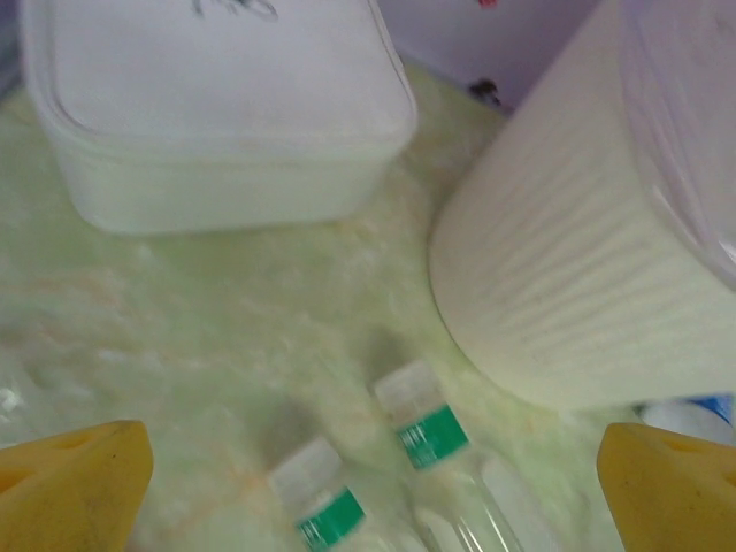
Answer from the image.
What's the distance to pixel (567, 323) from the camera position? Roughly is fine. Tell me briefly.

About 246 mm.

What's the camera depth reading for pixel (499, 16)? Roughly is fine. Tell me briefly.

About 454 mm from the camera.

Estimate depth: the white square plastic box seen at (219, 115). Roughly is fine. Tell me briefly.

255 mm from the camera.

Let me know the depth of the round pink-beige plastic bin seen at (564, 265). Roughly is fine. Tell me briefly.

Somewhere near 229 mm.

